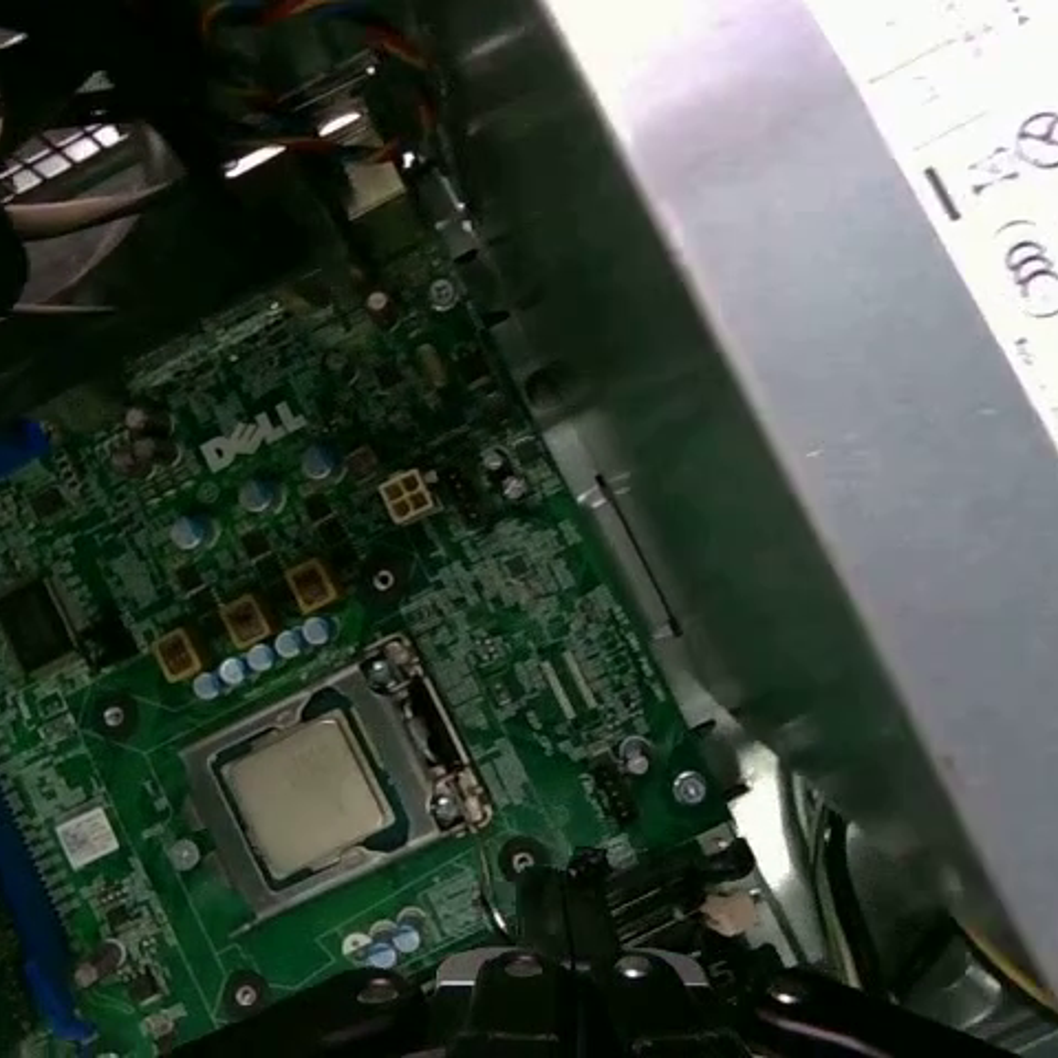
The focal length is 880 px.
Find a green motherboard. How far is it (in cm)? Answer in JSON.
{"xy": [289, 640], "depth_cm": 20.4}
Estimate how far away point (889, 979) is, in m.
0.209
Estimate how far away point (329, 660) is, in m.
0.210
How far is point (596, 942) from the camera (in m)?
0.119
